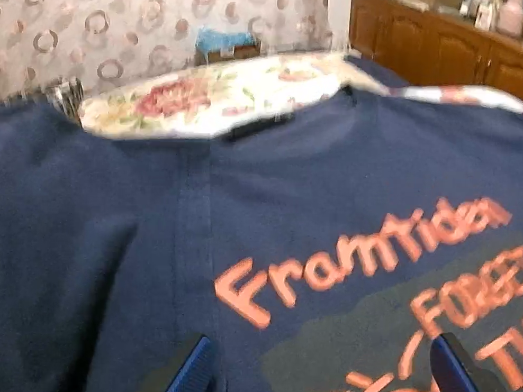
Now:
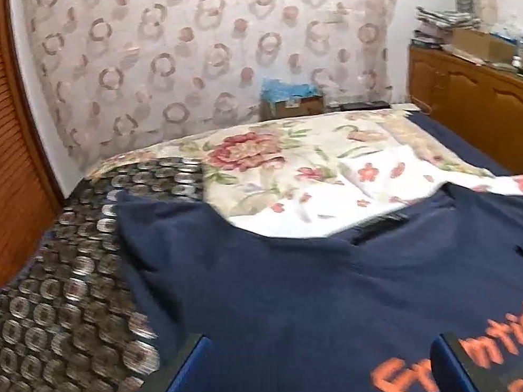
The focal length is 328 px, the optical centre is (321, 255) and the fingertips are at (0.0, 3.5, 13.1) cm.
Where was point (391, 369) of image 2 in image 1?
[241, 273]
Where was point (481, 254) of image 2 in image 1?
[384, 151]
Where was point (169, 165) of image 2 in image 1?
[47, 89]
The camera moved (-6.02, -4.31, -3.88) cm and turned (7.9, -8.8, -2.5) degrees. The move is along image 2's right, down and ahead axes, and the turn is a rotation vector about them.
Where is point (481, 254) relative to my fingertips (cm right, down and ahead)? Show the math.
Match in image 1: (384, 151)
Lens distortion: too large to triangulate
Depth by eye ≈ 26.9 cm
Right of the camera ≈ 14.4 cm
Down from the camera ≈ -0.1 cm
Offset = (right, down, depth) - fingertips = (14.4, -0.1, 26.9) - (0.0, 3.5, 13.1) = (14.4, -3.6, 13.8) cm
Between the fingers? no
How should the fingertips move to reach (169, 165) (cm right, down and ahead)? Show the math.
Match in image 1: (47, 89)
Lens distortion: too large to triangulate
Depth by eye ≈ 27.2 cm
Right of the camera ≈ -14.1 cm
Down from the camera ≈ -8.3 cm
Offset = (right, down, depth) - fingertips = (-14.1, -8.3, 27.2) - (0.0, 3.5, 13.1) = (-14.1, -11.8, 14.1) cm
Between the fingers? no
